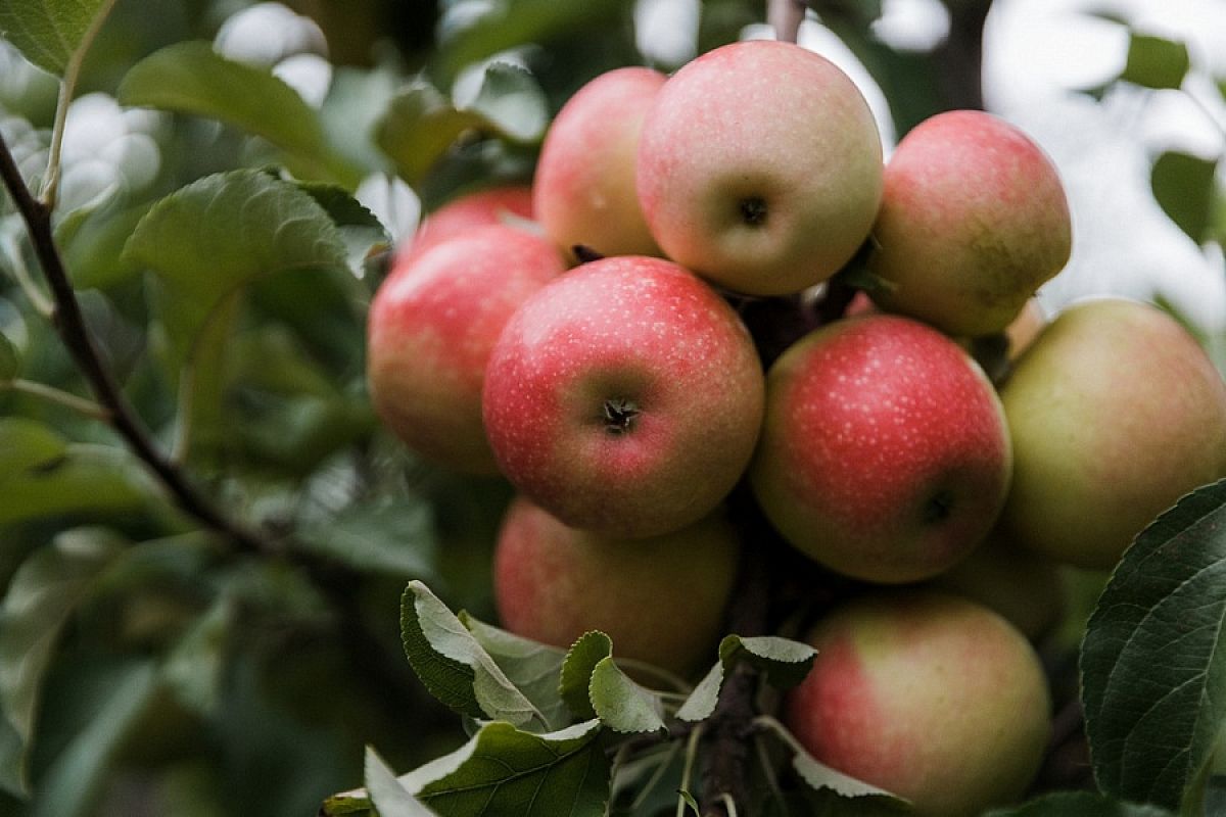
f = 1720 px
How much jaw opening does the apple @ 624,398 require? Answer in a sentence.
I'd put it at 0.067 metres.
length the green apple @ 617,585 please
Answer in a sentence.
It comes to about 0.063 metres.
